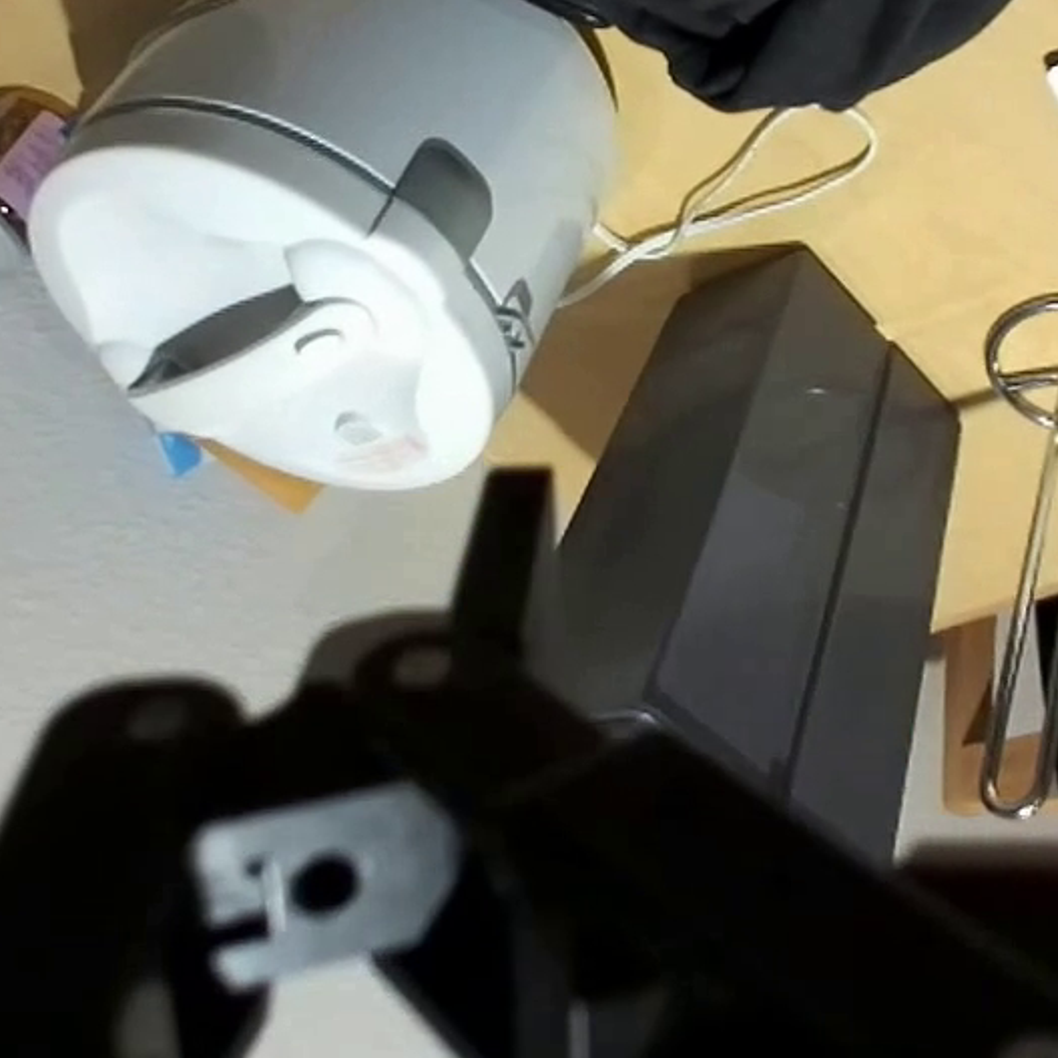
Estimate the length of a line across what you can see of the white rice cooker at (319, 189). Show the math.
Physical span ≈ 24.5 cm
Opposite edges: (116, 76), (549, 318)
Span in pixels = √((549 − 116)² + (318 − 76)²) = 496 px
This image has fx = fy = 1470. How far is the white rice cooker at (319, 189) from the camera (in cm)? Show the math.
Distance = focal length × physical span / span in pixels = 1470 × 24.5 / 496 = 72.6 cm
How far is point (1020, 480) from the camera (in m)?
1.06
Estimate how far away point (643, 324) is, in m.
1.04
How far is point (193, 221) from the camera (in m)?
0.69
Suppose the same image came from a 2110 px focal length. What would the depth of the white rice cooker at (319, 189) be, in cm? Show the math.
Distance = focal length × physical span / span in pixels = 2110 × 24.5 / 496 = 104.2 cm
